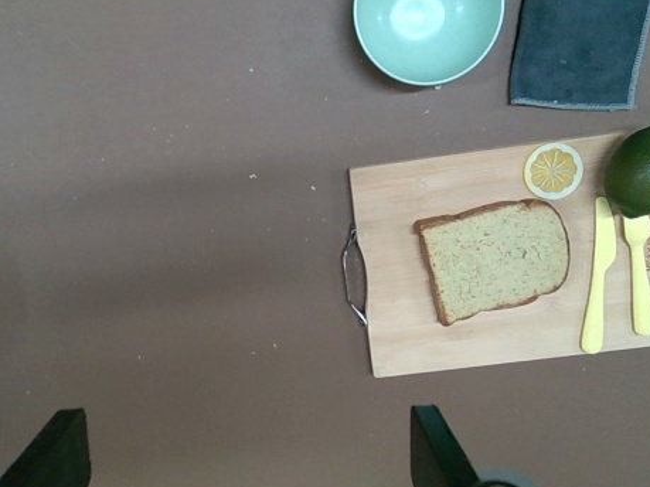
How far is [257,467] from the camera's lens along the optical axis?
0.67 m

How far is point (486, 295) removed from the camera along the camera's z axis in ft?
1.93

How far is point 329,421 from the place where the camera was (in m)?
0.65

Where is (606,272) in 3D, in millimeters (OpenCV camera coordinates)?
(299, 30, 605)

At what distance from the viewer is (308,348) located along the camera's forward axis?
627 millimetres

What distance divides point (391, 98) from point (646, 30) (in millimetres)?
256

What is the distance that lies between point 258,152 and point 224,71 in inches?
3.48

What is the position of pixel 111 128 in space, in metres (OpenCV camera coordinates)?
(-0.223, -0.120, 0.550)

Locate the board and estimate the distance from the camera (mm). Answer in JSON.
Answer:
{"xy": [397, 285], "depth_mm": 601}

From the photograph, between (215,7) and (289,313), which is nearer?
(215,7)

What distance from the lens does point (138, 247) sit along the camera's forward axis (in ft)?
1.92

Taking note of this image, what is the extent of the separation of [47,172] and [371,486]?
52.1 cm

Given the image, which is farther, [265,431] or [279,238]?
[265,431]

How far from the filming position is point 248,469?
666mm

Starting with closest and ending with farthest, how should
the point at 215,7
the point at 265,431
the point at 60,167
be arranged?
the point at 215,7, the point at 60,167, the point at 265,431

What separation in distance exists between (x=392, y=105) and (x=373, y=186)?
8.5cm

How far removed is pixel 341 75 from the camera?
548 mm

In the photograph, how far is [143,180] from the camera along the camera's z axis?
567mm
